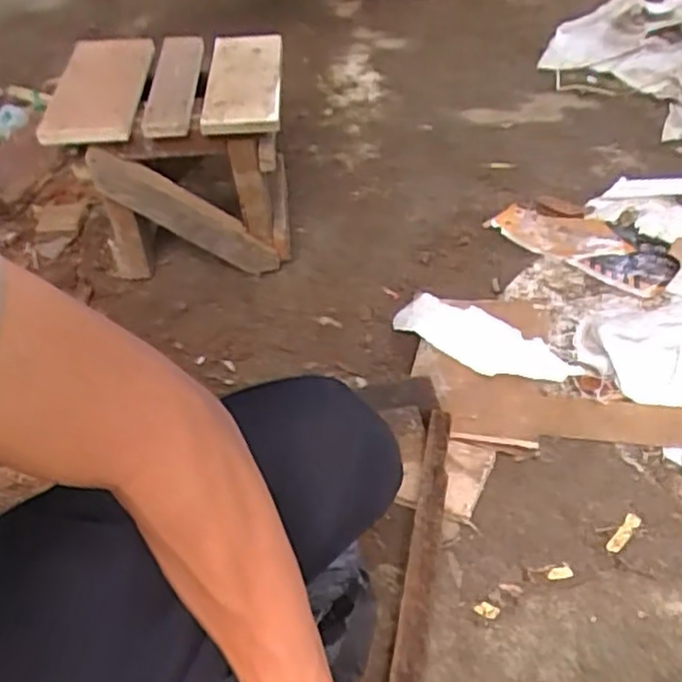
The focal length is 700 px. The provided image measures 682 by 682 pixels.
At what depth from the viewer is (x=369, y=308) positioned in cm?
108.2

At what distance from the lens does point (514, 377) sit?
88.7cm

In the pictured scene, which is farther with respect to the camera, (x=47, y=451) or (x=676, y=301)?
(x=676, y=301)

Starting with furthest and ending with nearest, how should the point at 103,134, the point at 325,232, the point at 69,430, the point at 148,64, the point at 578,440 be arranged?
the point at 325,232
the point at 148,64
the point at 103,134
the point at 578,440
the point at 69,430

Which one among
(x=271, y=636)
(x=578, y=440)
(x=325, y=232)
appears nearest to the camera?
(x=271, y=636)

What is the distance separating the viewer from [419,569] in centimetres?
67.6

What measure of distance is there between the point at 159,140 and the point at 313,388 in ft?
1.940

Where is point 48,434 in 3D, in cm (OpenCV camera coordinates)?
(-12.8, 4.2, 31.4)

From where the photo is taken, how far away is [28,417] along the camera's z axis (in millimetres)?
308

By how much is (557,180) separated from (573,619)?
840 millimetres

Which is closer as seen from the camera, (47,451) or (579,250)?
(47,451)

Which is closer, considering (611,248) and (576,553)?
(576,553)

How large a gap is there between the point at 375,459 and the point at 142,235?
0.724 metres

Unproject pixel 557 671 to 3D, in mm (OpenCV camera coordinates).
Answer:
(204, 311, 629)

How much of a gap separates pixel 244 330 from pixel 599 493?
1.834 ft

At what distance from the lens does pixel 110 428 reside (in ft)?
1.071

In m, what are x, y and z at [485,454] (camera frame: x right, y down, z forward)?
(0.169, 0.134, 0.801)

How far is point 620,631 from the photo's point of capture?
0.649 m

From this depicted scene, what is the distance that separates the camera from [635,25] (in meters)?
1.732

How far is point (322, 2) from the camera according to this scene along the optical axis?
1.759m

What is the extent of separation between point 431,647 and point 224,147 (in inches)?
26.85

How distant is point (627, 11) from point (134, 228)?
1.428 m

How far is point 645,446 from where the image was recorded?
0.800 m
